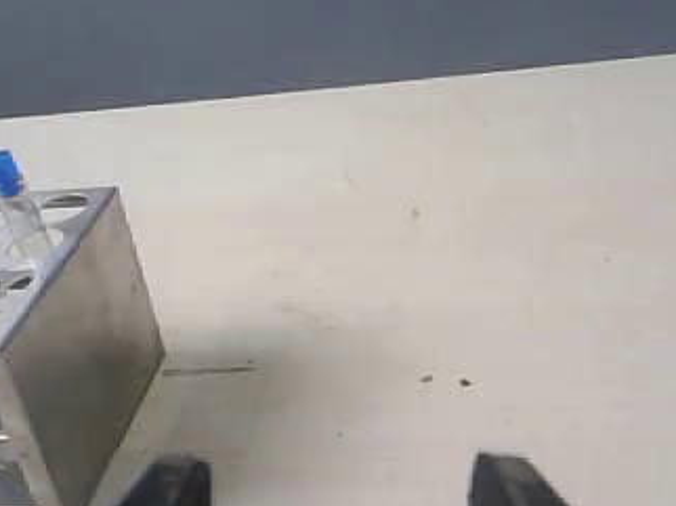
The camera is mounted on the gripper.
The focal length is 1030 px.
Query: depth check: pixel (521, 103) vs pixel (284, 353), which is farther
Tell me briefly.
Result: My answer is pixel (521, 103).
Query: At what distance from the camera does pixel (135, 360) appear? Tell me briefly.
Result: Around 432 millimeters.
Query: Check whether the distance from the camera to pixel (397, 498) exceeds 200 millimeters.
Result: yes
